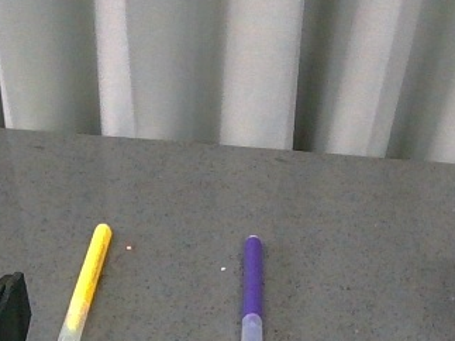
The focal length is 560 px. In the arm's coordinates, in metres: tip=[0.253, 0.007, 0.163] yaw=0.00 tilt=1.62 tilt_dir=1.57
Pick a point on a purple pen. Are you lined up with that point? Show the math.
Purple pen: pixel (252, 269)
Where the gripper would land if lowered vertically: below the image
Offset right in the image ≈ 0.043 m
Offset up in the image ≈ 0.301 m
Image right, in the arm's axes = (cos(yaw), sin(yaw)) = (cos(0.00), sin(0.00)) = (1.000, 0.000)
Image up, in the arm's axes = (-sin(yaw), cos(yaw)) = (0.000, 1.000)
Move = offset right × image right + offset up × image up = 0.043 × (1.000, 0.000) + 0.301 × (0.000, 1.000) = (0.043, 0.301) m
Target = tip + move = (0.253, 0.007) + (0.043, 0.301) = (0.296, 0.308) m
Length of the move = √(0.043² + 0.301²) = 0.304 m
Lined up (within 0.02 m)? 0.304 ≥ 0.02, so no
